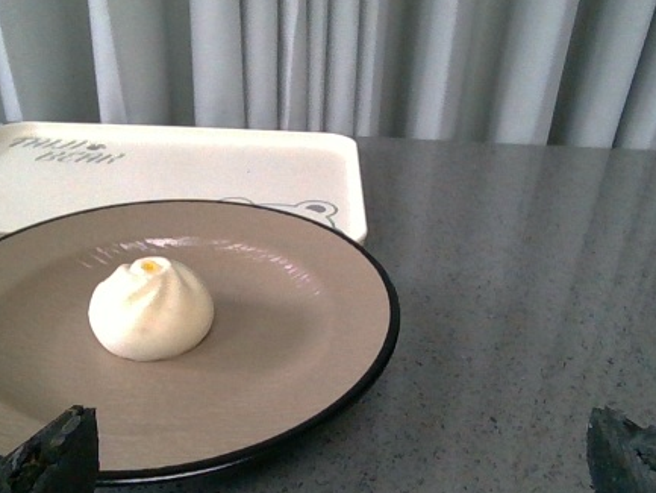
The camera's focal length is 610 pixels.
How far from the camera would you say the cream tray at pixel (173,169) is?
approximately 0.581 m
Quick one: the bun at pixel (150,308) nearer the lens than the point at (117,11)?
yes
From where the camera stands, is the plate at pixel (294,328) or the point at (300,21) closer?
the plate at pixel (294,328)
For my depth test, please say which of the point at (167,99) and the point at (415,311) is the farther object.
the point at (167,99)
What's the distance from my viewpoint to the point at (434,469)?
approximately 0.255 m
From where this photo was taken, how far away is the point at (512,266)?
approximately 0.434 m
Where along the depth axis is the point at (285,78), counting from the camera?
approximately 0.675 m
